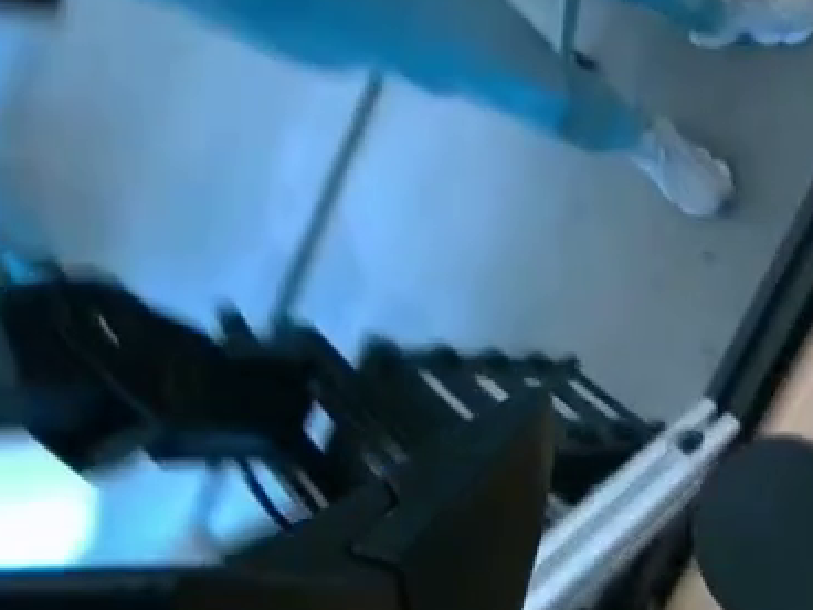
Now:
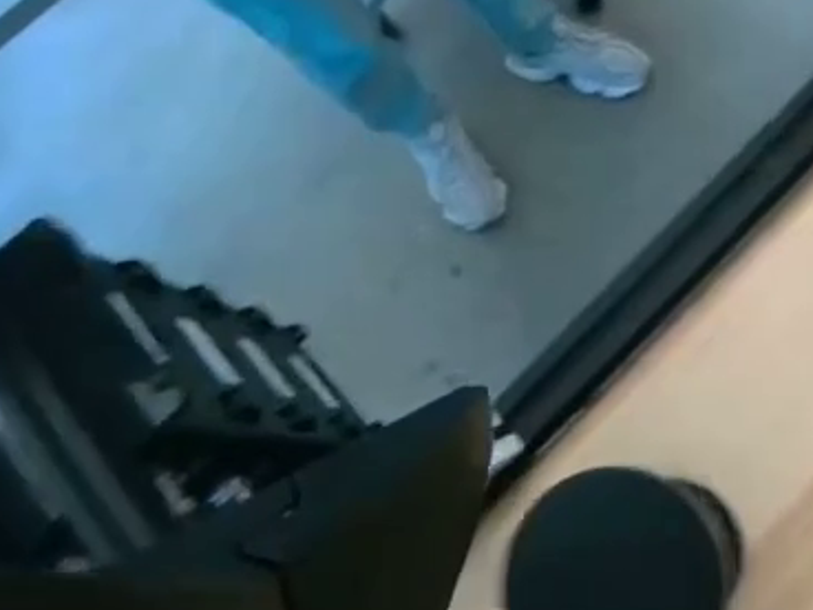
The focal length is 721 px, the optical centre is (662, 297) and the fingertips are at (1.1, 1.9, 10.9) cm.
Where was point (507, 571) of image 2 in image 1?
[698, 541]
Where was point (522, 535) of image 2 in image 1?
[702, 510]
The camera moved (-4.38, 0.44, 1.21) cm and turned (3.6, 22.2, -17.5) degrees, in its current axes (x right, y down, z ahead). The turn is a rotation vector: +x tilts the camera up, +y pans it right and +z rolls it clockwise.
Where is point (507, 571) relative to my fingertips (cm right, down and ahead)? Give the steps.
In image 1: (698, 541)
Lens distortion: small
With the camera's turn undone = (698, 541) rotated by (-3.6, -22.2, 17.5) degrees = (317, 568)
Parallax in x = 317 - 507 = -190 px
Pixels from centre = 317 - 662 = -345 px
Depth = (focal length * move right - pixels from centre * move ahead) / parallax = (721 * (-4.38) - (-345) * 1.21) / (-190) = (-3157.98 - (-417.45)) / (-190) = -2740.53 / (-190) = 14.4 cm
Right of the camera = (x - centre x) * depth / focal length = (507 - 662) * 14.4 / 721 = -3.1 cm
Down from the camera = (y - centre y) * depth / focal length = (571 - 297) * 14.4 / 721 = 5.5 cm
Offset = (right, down, depth) - fingertips = (-3.1, 5.5, 14.4) - (1.1, 1.9, 10.9) = (-4.2, 3.6, 3.5) cm
Is that point where the fingertips would close? no
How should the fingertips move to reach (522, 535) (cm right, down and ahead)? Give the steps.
In image 1: (702, 510)
Lens distortion: small
With the camera's turn undone = (702, 510) rotated by (-3.6, -22.2, 17.5) degrees = (333, 535)
Parallax in x = 333 - 522 = -189 px
Pixels from centre = 333 - 662 = -329 px
Depth = (focal length * move right - pixels from centre * move ahead) / parallax = (721 * (-4.38) - (-329) * 1.21) / (-189) = (-3157.98 - (-398.09)) / (-189) = -2759.89 / (-189) = 14.6 cm
Right of the camera = (x - centre x) * depth / focal length = (522 - 662) * 14.6 / 721 = -2.8 cm
Down from the camera = (y - centre y) * depth / focal length = (535 - 297) * 14.6 / 721 = 4.8 cm
Offset = (right, down, depth) - fingertips = (-2.8, 4.8, 14.6) - (1.1, 1.9, 10.9) = (-3.9, 2.9, 3.7) cm
Is that point where the fingertips would close? no
